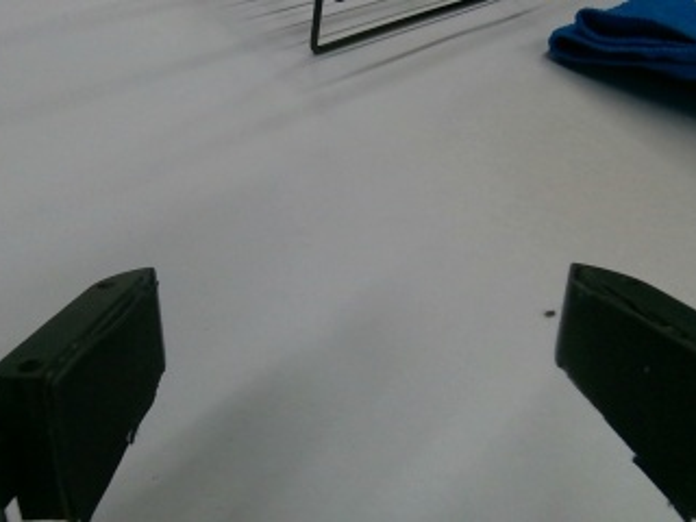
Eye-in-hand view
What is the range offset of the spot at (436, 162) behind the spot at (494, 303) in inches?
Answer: 1.8 inches.
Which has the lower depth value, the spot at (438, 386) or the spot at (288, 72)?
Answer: The spot at (438, 386).
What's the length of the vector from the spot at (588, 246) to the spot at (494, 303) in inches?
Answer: 2.3 inches.
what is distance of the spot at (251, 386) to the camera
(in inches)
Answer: 5.5 inches.
